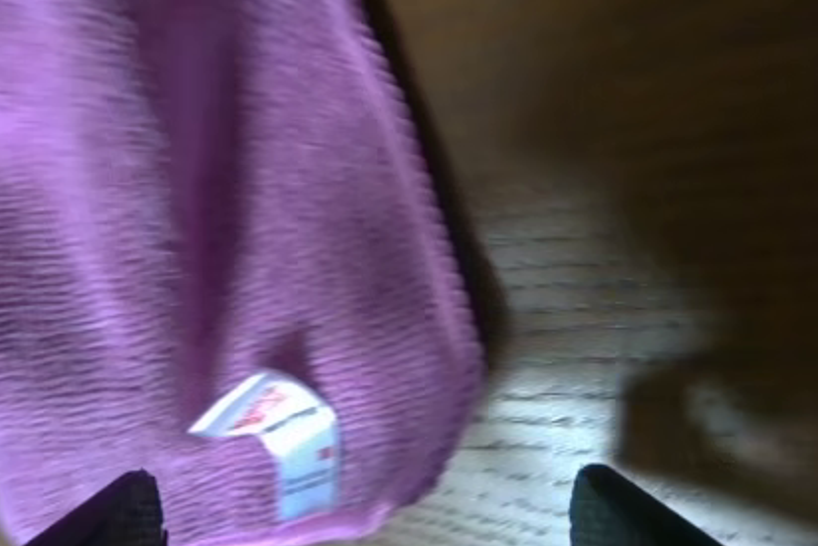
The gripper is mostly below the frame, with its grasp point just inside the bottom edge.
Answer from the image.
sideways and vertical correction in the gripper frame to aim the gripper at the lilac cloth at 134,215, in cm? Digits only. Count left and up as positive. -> (3.8, 3.6)
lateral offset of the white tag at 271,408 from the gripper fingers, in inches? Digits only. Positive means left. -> 0.7
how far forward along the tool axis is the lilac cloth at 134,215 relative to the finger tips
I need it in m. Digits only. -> 0.033
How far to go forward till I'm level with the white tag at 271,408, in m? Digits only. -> 0.037
